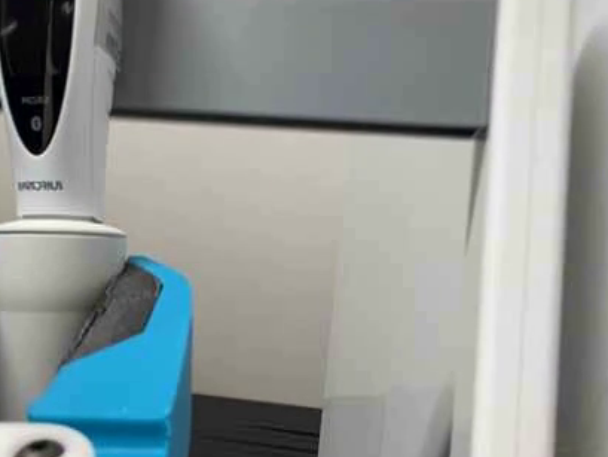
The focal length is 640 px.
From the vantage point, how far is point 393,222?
1.211 feet

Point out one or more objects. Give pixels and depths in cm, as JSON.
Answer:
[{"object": "pipette", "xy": [55, 54], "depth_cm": 12.0}]

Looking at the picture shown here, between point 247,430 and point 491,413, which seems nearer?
point 491,413

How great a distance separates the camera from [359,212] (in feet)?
1.482

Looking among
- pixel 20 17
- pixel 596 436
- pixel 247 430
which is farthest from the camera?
pixel 247 430

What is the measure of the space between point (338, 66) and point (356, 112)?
1.5 cm

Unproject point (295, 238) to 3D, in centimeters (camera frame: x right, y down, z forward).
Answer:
(-1.3, 1.5, 90.8)

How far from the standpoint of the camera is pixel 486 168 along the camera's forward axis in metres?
0.187

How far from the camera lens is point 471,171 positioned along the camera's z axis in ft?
0.664

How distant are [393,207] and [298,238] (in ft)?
1.774

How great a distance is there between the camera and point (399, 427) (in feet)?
1.138

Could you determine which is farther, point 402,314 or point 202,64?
point 402,314

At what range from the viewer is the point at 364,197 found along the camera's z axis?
0.435 metres

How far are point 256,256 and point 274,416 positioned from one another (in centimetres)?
26.2

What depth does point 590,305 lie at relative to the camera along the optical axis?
21.0 cm

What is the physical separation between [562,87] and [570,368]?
0.092m

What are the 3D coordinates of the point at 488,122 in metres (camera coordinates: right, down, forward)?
(0.052, -0.030, 0.189)

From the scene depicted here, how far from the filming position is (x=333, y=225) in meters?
0.899
